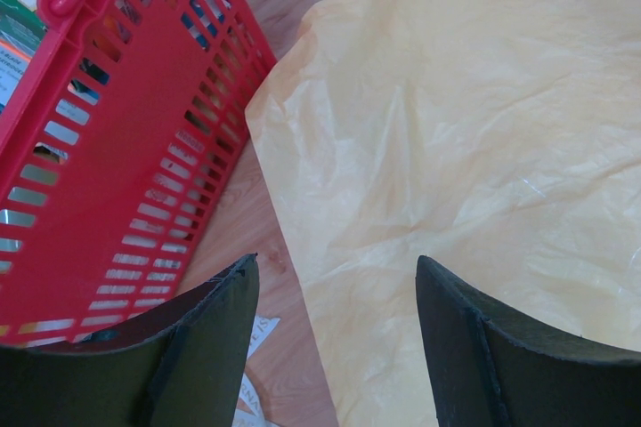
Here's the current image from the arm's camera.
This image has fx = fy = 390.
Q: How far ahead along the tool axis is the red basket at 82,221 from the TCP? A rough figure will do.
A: 4 in
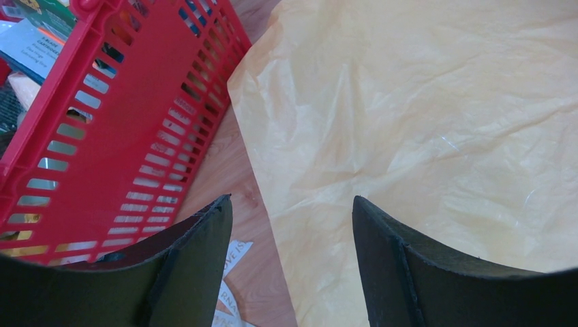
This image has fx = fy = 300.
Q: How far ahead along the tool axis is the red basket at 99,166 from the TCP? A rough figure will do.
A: 4 in
